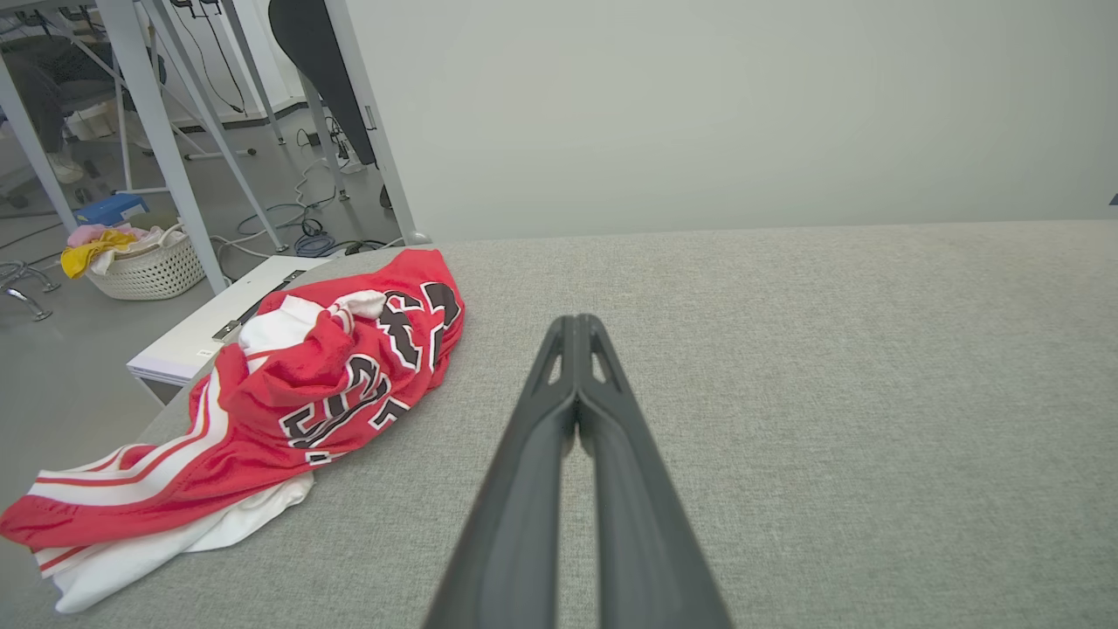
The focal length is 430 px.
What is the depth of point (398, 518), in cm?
22.9
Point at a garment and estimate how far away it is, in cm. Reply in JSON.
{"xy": [335, 361], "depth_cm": 21.9}
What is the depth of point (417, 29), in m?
0.554
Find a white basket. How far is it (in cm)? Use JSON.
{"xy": [153, 273], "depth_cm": 105.2}
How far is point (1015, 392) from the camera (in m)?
0.249
